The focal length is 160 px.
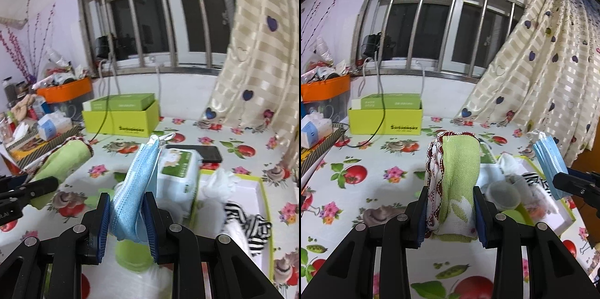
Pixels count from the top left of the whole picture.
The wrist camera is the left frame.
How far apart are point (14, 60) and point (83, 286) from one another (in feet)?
3.771

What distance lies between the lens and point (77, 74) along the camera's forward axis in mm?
691

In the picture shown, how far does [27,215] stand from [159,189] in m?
0.315

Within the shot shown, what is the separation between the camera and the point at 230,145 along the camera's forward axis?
19.32 inches

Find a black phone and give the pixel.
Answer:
(207, 153)

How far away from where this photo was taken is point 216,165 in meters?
0.410

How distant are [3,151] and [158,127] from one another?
78.6cm

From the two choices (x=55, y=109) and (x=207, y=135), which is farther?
(x=55, y=109)

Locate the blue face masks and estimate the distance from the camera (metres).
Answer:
(139, 184), 0.116 metres

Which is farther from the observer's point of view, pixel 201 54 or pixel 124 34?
pixel 124 34

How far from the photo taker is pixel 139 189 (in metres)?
0.115

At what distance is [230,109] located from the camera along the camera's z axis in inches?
20.60

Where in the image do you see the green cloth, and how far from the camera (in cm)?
(64, 161), 18.1 cm

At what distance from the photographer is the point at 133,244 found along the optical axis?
187 millimetres

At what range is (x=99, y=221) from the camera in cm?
8.1

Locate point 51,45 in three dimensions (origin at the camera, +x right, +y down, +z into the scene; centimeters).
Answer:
(-55.9, -64.7, 69.3)

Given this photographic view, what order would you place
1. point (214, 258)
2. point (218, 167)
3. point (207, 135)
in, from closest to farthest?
point (214, 258)
point (218, 167)
point (207, 135)

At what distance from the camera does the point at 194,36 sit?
53.0cm

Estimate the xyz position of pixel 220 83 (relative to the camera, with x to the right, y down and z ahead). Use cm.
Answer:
(26.2, -23.5, 50.7)

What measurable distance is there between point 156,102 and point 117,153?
26.7cm

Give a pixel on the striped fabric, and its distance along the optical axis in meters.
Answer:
[249,224], 0.216 meters

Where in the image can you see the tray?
[266, 213]
